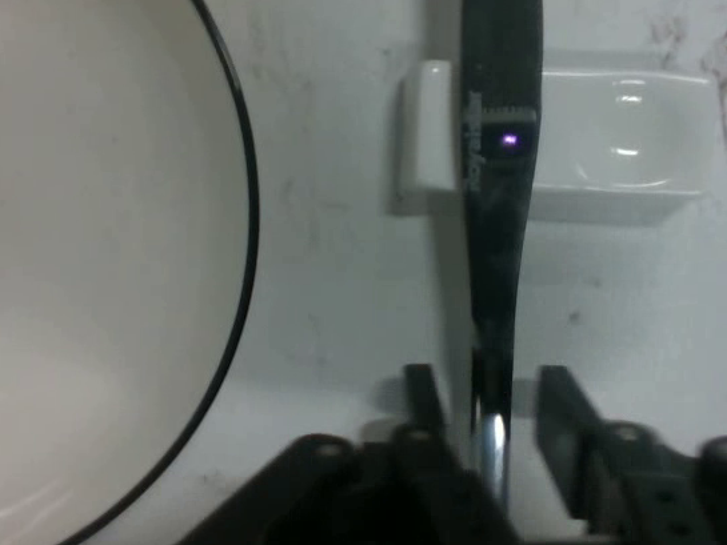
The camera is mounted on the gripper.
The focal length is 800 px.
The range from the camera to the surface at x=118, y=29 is 7.7 inches.
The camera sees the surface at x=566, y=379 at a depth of 6.7 inches.
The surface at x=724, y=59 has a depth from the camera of 8.1 inches.
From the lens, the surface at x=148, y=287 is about 7.9 inches away.
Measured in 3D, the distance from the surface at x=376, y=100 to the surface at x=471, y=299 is 2.2 inches.
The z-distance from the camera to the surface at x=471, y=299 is 7.9 inches.
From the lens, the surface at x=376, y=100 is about 8.0 inches away.
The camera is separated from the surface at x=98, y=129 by 7.8 inches.
